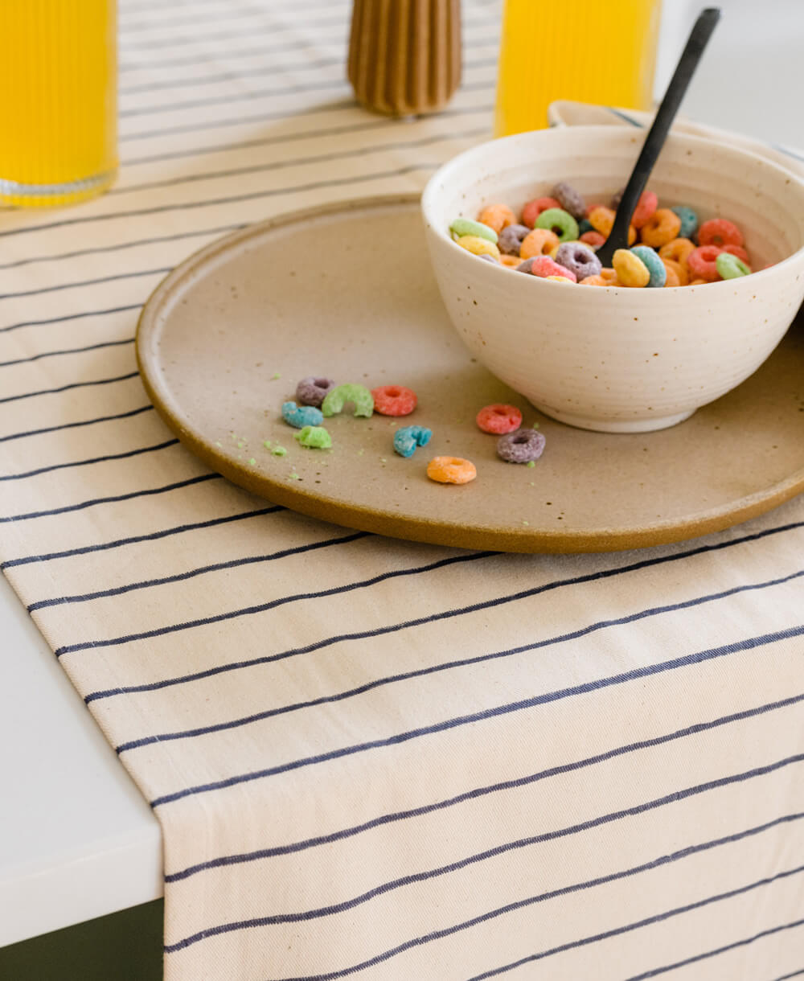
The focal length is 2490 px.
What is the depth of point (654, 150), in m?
0.934
